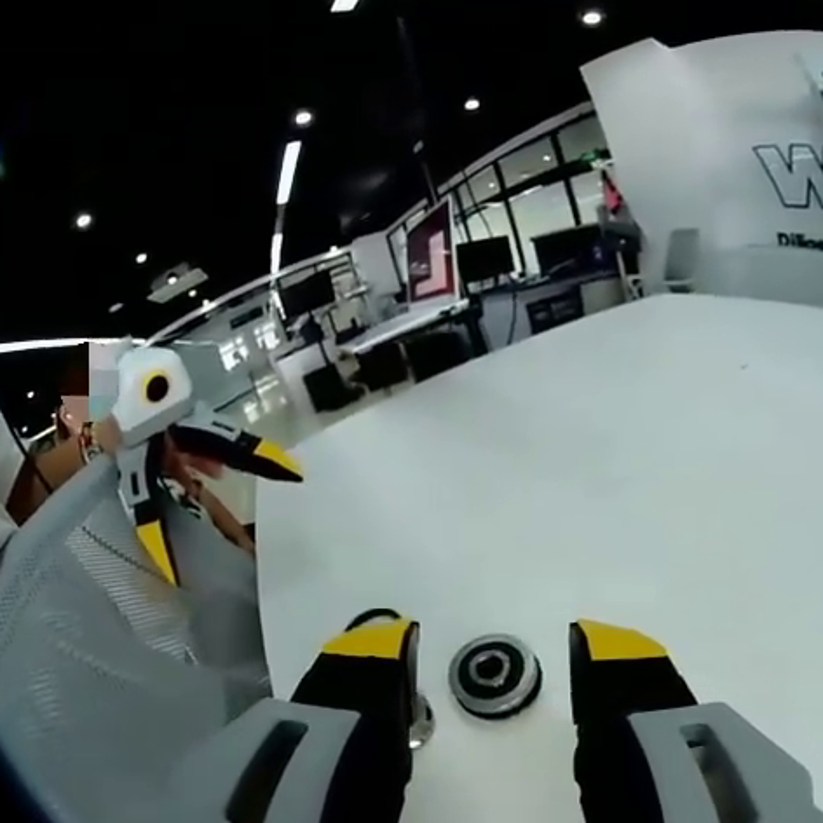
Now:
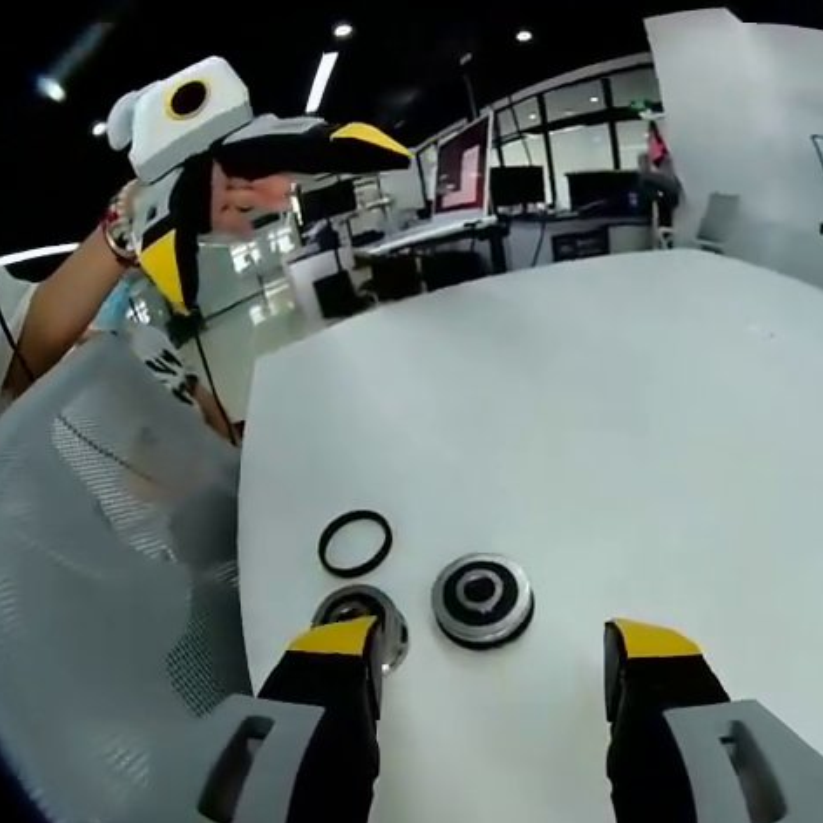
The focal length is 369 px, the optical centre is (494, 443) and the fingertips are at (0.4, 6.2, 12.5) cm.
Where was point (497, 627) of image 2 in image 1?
[509, 697]
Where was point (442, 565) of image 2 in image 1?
[454, 650]
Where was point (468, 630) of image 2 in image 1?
[483, 703]
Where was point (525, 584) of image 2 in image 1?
[530, 656]
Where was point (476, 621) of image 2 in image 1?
[490, 694]
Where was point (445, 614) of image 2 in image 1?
[462, 692]
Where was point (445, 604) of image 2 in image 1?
[461, 683]
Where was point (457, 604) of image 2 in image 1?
[471, 682]
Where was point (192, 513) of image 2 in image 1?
[213, 617]
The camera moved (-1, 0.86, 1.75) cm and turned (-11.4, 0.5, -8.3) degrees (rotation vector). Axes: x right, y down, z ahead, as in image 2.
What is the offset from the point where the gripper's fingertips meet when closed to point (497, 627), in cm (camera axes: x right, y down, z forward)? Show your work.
In image 1: (509, 697)
Lens distortion: too large to triangulate
Estimated depth ≈ 13.0 cm
Right of the camera ≈ 0.1 cm
Down from the camera ≈ 7.1 cm
Offset = (right, down, depth) - fingertips = (0.1, 7.1, 13.0) - (0.4, 6.2, 12.5) = (-0.3, 0.9, 0.5) cm
Between the fingers? yes
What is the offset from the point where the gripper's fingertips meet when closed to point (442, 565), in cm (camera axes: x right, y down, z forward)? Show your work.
In image 1: (454, 650)
Lens distortion: too large to triangulate
Estimated depth ≈ 17.6 cm
Right of the camera ≈ -2.6 cm
Down from the camera ≈ 6.1 cm
Offset = (right, down, depth) - fingertips = (-2.6, 6.1, 17.6) - (0.4, 6.2, 12.5) = (-3.0, -0.1, 5.1) cm
Between the fingers? no
